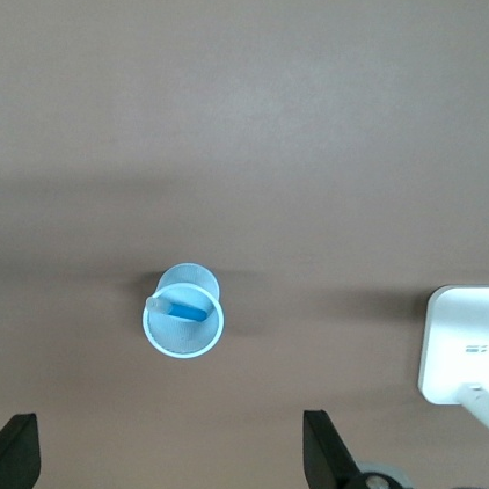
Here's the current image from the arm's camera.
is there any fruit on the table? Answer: no, none in view
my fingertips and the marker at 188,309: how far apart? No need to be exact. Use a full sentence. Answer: The marker at 188,309 sits 419 mm from the gripper's fingertips.
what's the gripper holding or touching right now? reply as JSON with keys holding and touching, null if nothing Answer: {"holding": null, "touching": null}
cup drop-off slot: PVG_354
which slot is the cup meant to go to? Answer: PVG_354
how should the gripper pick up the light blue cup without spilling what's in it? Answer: grip its sides gently, keep upright
